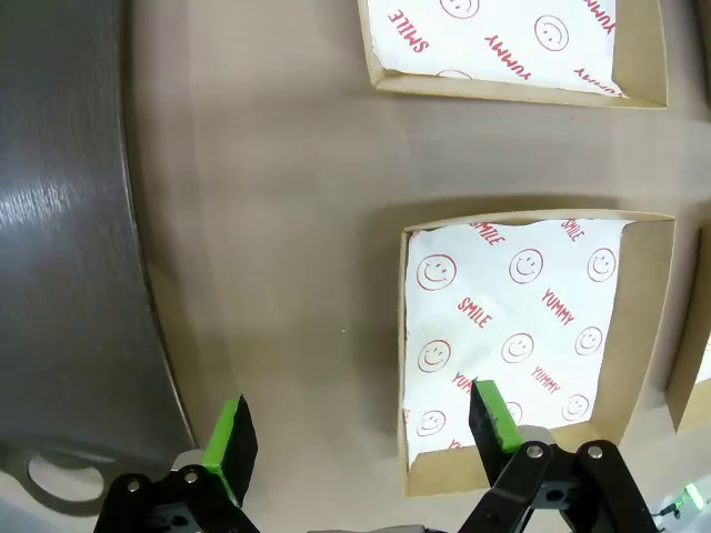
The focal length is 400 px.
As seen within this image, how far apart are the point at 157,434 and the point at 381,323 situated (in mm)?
151

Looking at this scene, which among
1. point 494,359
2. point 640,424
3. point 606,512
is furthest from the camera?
point 640,424

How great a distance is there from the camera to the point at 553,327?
0.189 meters

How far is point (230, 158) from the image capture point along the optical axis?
0.162 metres

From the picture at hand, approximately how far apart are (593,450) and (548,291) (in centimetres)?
10.9

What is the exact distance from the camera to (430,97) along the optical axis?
15.5 cm

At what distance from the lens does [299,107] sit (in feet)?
0.512

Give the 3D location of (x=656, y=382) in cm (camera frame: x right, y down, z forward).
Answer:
(20.0, 7.3, 20.6)

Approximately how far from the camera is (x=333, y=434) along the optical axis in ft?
0.683

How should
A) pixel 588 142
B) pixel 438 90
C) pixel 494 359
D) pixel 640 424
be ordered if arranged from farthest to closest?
1. pixel 640 424
2. pixel 494 359
3. pixel 588 142
4. pixel 438 90

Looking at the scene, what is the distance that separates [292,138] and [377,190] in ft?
0.137

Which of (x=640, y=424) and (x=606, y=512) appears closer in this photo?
(x=606, y=512)

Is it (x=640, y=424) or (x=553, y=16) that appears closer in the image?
(x=553, y=16)

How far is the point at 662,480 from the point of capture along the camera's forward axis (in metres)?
0.245

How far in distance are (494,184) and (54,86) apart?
0.714 feet

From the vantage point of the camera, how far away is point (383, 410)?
20.3 cm

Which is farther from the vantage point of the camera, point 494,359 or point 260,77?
point 494,359

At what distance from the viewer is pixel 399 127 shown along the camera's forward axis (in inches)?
6.27

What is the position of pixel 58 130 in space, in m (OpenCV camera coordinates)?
(-0.145, -0.069, 0.150)

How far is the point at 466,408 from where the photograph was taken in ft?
0.666

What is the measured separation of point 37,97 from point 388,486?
29.7 cm

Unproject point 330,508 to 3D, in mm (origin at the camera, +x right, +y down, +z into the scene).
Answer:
(-16, 153, 229)

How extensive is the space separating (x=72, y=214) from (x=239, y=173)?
0.091 meters
